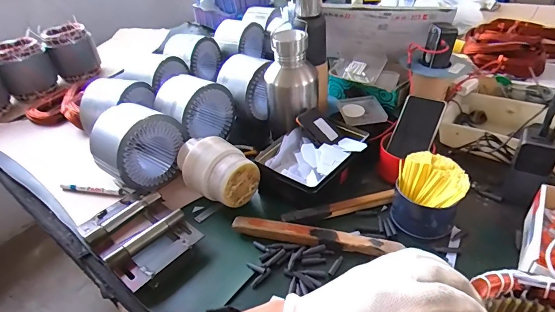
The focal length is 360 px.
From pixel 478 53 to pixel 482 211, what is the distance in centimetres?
67.1

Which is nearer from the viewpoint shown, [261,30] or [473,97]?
[473,97]

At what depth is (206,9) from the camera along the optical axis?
5.211ft

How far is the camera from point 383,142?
723mm

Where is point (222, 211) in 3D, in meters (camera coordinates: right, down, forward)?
(-0.103, 0.105, 0.670)

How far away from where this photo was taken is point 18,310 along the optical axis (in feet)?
4.71

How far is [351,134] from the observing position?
2.491 feet

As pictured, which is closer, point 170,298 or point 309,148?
point 170,298

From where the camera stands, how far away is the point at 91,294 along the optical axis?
1.52 meters

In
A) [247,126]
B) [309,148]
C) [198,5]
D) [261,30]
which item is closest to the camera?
[309,148]

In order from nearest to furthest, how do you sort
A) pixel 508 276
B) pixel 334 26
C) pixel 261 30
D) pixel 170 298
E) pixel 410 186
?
pixel 508 276 → pixel 170 298 → pixel 410 186 → pixel 334 26 → pixel 261 30

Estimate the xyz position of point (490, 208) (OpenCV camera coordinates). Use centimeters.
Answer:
(38.4, 9.5, 63.9)

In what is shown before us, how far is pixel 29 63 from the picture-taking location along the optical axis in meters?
1.07

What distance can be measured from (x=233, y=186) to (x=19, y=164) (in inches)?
23.94

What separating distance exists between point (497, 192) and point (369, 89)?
0.39m

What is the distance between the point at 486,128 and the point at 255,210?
586 millimetres

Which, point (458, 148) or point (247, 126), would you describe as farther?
point (247, 126)

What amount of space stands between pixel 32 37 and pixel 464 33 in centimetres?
147.2

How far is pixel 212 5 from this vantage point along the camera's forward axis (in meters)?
1.58

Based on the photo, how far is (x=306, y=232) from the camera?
0.58 meters

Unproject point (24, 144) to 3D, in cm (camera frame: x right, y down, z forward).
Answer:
(-67.3, -3.1, 94.5)

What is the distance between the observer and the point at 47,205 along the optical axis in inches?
29.35

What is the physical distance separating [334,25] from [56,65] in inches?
35.54
